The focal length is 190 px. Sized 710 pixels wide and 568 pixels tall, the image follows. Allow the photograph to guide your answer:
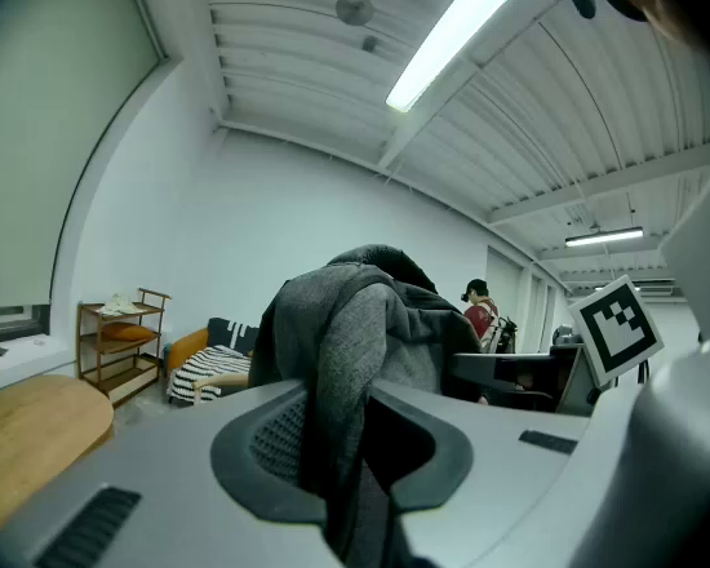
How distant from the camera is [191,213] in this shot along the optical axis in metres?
1.83

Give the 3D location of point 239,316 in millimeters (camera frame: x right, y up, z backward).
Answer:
(-1317, -381, -2002)

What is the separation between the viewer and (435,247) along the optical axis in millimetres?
3009

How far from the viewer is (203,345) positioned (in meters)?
1.63

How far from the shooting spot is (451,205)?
9.747 ft

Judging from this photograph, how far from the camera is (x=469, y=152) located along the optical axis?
208.0 centimetres

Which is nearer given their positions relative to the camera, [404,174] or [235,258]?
[235,258]

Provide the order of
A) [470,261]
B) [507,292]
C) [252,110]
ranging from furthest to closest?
[507,292] > [470,261] > [252,110]

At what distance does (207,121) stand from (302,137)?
1.22 meters

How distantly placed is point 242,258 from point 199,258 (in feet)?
1.71

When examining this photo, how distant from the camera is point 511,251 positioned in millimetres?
3844

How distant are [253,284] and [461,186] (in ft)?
10.97

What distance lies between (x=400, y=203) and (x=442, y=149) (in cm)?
95.8

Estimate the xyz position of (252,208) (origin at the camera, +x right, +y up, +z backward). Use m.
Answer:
(-1.233, 0.926, -2.100)

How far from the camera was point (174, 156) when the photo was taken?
1318mm

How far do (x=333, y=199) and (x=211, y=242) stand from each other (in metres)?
1.63

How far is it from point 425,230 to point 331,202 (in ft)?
4.99

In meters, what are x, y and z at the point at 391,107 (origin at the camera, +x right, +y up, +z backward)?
(0.434, 1.911, -1.697)

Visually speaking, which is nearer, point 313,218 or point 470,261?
point 313,218

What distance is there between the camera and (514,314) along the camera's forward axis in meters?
3.84

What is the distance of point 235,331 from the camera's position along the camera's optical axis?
74.77 inches

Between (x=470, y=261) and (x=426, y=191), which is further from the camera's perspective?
(x=470, y=261)

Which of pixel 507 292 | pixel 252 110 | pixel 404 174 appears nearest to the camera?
pixel 252 110
